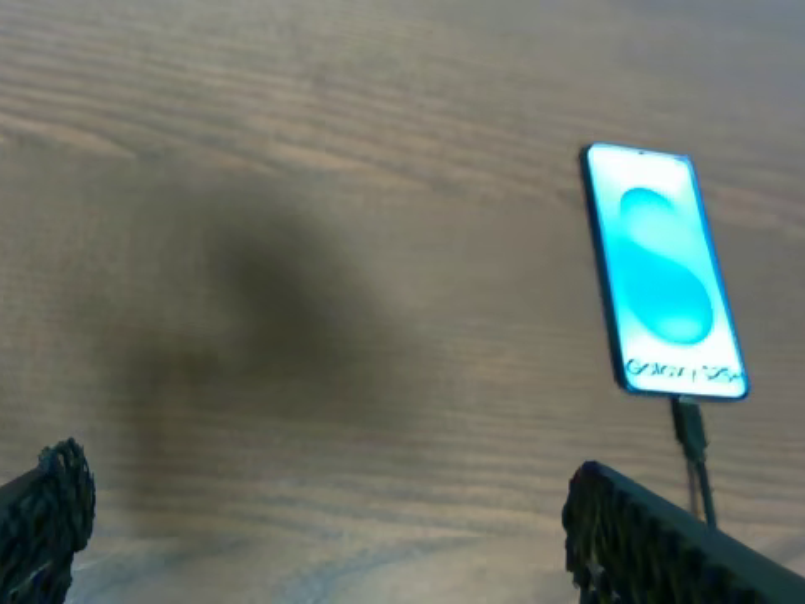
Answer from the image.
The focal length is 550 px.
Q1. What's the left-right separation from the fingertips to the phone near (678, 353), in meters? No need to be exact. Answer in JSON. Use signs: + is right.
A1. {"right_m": 0.19}

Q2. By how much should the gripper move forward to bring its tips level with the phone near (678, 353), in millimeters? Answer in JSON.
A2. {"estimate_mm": 178}

